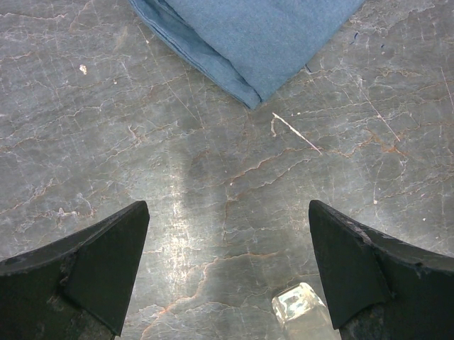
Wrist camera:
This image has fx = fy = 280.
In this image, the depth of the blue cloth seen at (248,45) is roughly 259 millimeters.
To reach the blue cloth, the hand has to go right.
